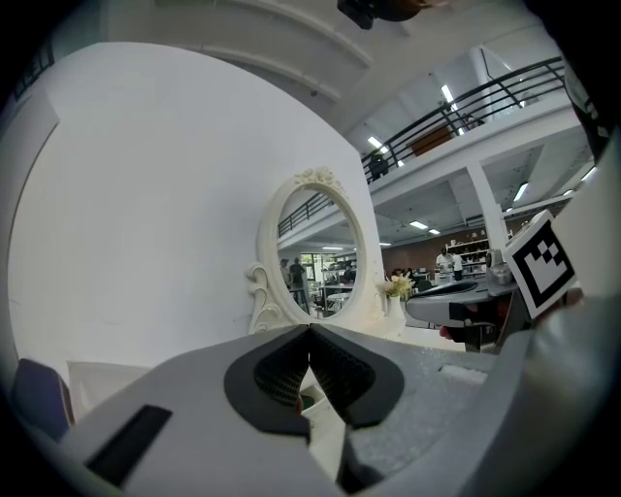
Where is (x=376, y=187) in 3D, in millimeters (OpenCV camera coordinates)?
(1442, -1312, 2848)

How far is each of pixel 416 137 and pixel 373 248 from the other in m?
3.404

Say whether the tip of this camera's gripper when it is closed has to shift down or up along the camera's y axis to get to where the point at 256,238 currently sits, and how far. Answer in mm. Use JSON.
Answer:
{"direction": "up", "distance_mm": 89}

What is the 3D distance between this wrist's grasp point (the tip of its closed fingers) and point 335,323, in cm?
49.0

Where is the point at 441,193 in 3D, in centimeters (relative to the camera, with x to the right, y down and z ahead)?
(324.0, -136.4, 276.5)

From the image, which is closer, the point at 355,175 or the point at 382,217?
the point at 355,175

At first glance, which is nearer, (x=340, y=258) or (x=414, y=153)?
(x=340, y=258)

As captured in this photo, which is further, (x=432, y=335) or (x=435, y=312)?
(x=432, y=335)

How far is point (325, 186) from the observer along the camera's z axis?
644 mm

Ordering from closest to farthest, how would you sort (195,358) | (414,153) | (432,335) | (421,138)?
(195,358) → (432,335) → (421,138) → (414,153)

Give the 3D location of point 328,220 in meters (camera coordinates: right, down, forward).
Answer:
(0.088, -0.132, 0.678)

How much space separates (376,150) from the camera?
3.071 m

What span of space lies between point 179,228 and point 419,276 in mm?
7382

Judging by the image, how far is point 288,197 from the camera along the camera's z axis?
0.523 metres

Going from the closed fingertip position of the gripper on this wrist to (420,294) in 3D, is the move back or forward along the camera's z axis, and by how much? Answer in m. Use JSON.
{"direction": "forward", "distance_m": 0.059}

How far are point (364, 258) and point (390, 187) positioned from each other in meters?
2.691

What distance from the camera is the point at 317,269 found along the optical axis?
23.13 inches

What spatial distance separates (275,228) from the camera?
46.7 cm

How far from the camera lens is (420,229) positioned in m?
5.192

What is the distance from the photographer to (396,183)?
2.498 meters

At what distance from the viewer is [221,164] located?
43.7 cm

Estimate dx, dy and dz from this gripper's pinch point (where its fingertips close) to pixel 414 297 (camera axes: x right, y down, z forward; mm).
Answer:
(134, 13, 58)

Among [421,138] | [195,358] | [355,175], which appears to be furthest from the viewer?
[421,138]

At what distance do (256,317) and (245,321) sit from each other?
0.057m

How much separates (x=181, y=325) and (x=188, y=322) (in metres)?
0.023

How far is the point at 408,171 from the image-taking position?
2.166 m

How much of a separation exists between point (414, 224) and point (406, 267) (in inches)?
84.90
